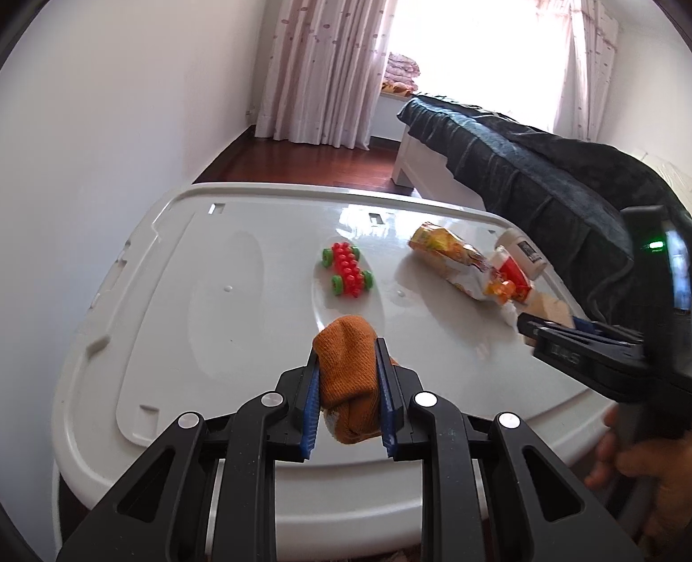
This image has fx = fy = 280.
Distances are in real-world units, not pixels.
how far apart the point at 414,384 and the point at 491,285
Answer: Roughly 22.8 centimetres in a straight line.
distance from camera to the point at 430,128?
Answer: Estimated at 88.1 centimetres.
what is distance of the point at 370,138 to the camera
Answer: The point at 370,138 sits about 184.9 centimetres away.
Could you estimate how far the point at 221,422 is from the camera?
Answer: Maybe 6.8 centimetres.
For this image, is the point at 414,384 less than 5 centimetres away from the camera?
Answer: Nope
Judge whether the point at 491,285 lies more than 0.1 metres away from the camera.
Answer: Yep
